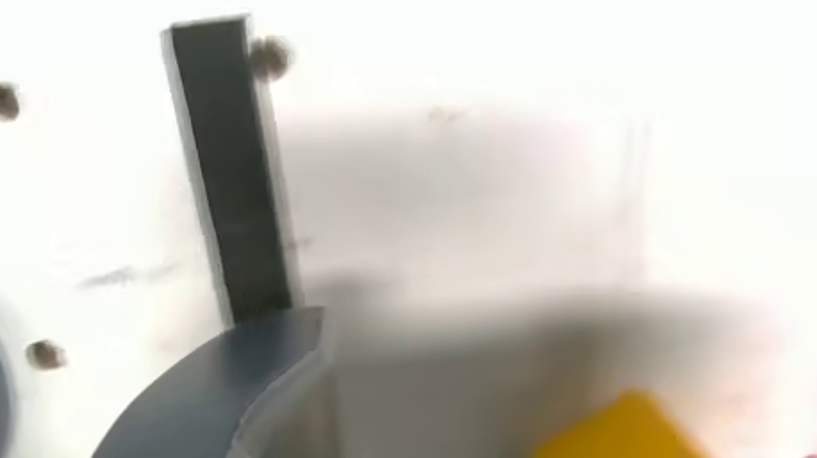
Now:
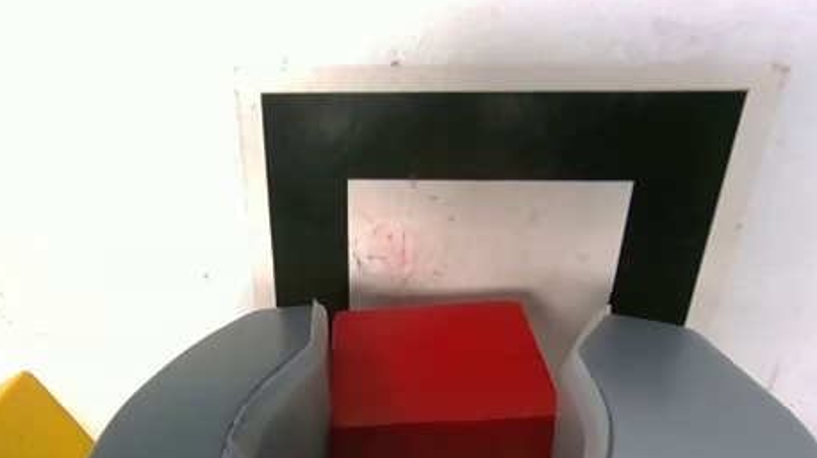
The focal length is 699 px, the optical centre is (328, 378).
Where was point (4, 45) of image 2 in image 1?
[736, 88]
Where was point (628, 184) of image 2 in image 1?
out of view
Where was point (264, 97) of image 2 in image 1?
out of view
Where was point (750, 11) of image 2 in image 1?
out of view
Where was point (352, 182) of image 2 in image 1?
out of view
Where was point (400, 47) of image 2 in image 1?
out of view
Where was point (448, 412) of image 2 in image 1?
out of view
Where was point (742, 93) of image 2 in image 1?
out of view
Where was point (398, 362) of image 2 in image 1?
out of view
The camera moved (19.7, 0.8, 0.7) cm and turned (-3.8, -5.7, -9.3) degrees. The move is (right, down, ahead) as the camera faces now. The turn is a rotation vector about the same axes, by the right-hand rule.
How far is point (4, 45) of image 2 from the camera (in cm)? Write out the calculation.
Match in image 1: (736, 88)
Lens distortion: small
Without the rotation = (736, 88) rotated by (3.8, 5.7, 9.3) degrees = (900, 93)
Disparity in x = 900 - 4 = 896 px
Pixels from centre = 900 - 328 = 572 px
Depth = (focal length × move right - pixels from centre × move ahead) / disparity = (699 × 19.7 - 572 × 0.7) / 896 = (13770.3 - 400.4) / 896 = 13369.9 / 896 = 14.9 cm
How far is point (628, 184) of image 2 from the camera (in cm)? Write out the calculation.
Match in image 1: out of view, so can't triangulate
Depth by eye ≈ 14.7 cm
